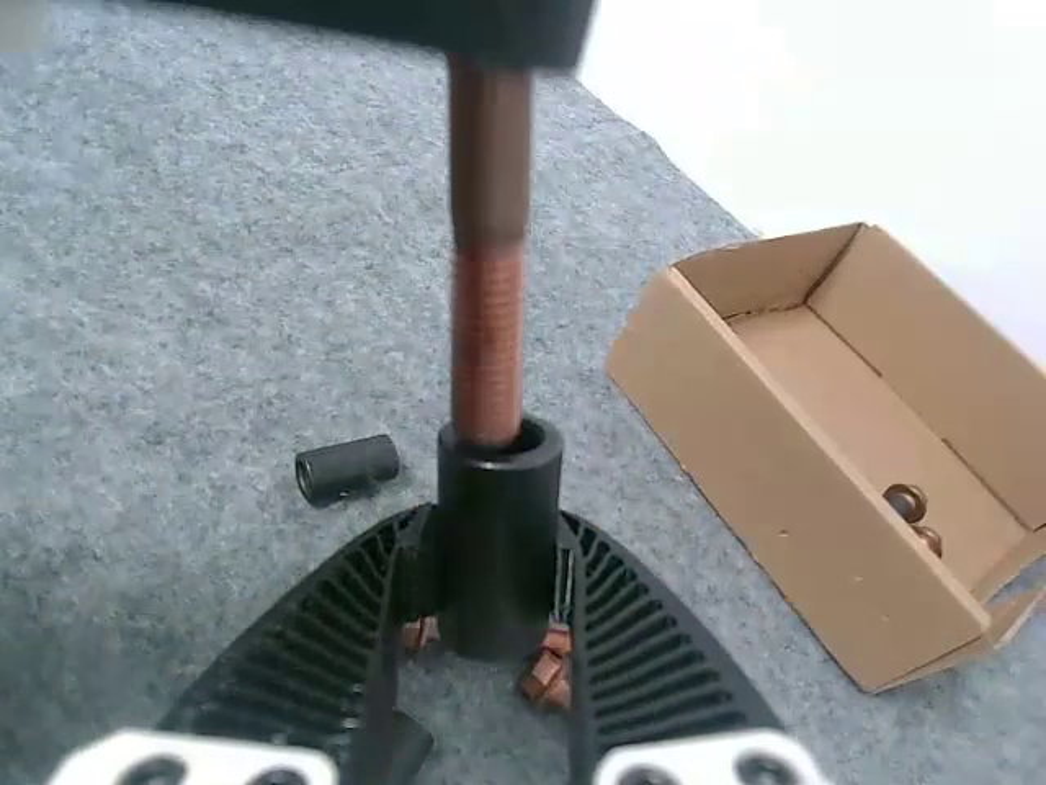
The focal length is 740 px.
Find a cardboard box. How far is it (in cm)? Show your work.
Pixel: (770, 475)
Endpoints: (728, 248), (1023, 621)
Size in the image = √((1023 − 728)² + (621 − 248)²) = 476 px
Actual size ≈ 19.6 cm
Distance = focal length × actual size / size in the image = 740 × 19.6 / 476 = 30.5 cm
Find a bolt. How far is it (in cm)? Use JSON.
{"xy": [489, 344], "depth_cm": 11.1}
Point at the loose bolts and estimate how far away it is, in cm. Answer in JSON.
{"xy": [546, 681], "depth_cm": 24.2}
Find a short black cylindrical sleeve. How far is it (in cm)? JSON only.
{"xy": [499, 540], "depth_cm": 11.5}
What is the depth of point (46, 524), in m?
0.23
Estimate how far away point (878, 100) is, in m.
0.44
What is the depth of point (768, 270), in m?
0.41
